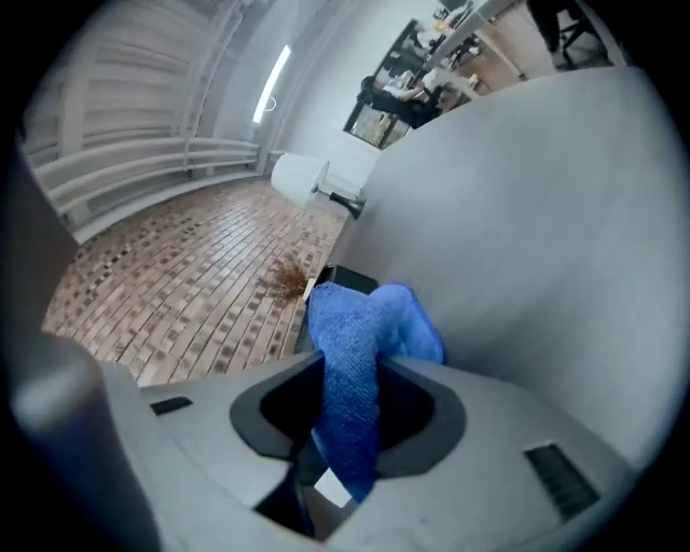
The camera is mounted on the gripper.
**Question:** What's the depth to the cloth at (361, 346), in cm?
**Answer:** about 9.4 cm

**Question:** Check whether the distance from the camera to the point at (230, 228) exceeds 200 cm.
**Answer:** no

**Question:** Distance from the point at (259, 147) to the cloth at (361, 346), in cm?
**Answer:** about 350.7 cm

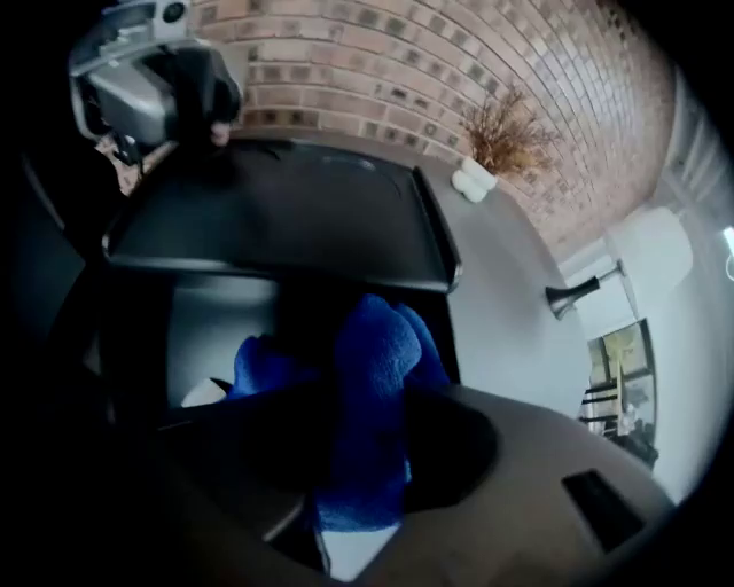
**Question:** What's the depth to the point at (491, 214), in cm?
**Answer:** about 37.6 cm

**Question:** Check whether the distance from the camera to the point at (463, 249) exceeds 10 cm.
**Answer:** yes

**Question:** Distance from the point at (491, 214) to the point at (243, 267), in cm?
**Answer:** about 52.5 cm

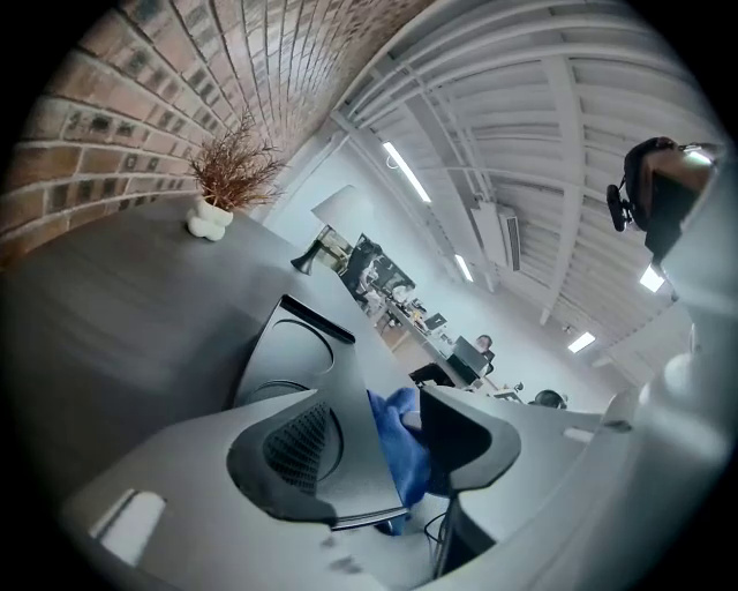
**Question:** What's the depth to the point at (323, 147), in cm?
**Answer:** about 250.2 cm

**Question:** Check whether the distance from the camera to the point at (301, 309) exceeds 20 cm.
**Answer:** yes

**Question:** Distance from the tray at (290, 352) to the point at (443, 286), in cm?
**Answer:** about 514.1 cm

